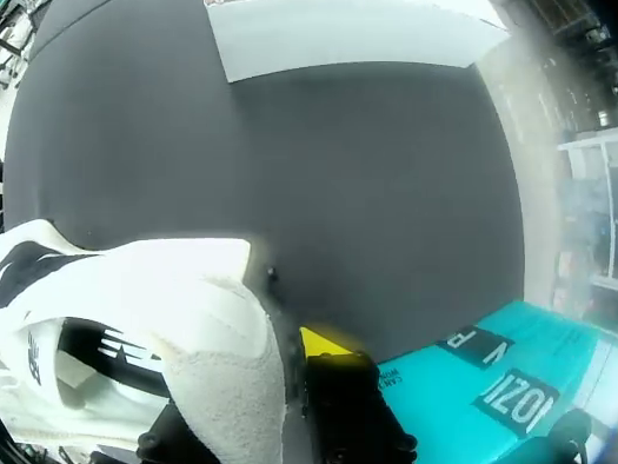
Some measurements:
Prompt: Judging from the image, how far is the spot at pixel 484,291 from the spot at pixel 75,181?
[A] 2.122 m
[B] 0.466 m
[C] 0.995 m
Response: [B]

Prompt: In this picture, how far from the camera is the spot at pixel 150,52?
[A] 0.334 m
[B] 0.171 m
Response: [B]

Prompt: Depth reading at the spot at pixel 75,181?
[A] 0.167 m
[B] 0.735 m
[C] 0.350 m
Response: [A]

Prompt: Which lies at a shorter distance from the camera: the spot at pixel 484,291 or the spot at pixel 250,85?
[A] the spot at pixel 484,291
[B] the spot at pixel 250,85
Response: [B]

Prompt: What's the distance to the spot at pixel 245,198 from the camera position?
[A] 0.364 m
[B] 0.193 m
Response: [B]

